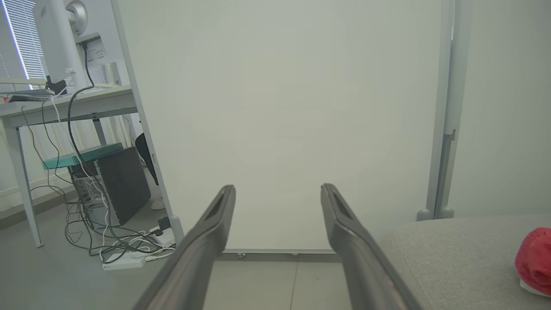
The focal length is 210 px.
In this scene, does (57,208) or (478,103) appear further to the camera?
(57,208)

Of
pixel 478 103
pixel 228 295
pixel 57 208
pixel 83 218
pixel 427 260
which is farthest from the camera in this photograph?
pixel 57 208

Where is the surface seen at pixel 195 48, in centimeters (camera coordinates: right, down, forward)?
(-24.2, -32.7, 64.8)

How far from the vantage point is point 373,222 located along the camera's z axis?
733 millimetres

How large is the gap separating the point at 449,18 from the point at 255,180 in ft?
2.410

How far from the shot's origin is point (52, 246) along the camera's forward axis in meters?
1.167

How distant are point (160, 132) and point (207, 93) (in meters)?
0.235

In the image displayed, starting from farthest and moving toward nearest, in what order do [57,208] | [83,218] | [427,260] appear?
[57,208] > [83,218] > [427,260]

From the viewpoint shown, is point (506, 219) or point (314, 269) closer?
point (506, 219)

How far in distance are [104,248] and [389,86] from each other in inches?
58.25

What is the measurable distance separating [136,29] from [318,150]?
69.7 centimetres

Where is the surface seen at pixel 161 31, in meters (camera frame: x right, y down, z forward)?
(-0.349, -0.382, 0.646)

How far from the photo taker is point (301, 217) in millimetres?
771

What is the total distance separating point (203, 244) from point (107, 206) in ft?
5.065

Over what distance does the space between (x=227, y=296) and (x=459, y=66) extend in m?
1.004

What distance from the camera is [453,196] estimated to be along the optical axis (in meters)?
0.665

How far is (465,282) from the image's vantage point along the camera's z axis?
28.3cm

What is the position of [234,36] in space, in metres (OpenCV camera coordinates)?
(-0.118, -0.347, 0.622)

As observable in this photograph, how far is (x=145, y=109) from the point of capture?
737 mm

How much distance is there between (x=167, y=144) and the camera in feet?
2.517

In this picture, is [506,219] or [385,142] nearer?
[506,219]

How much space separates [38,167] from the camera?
1597 millimetres

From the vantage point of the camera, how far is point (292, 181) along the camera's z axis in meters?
0.738
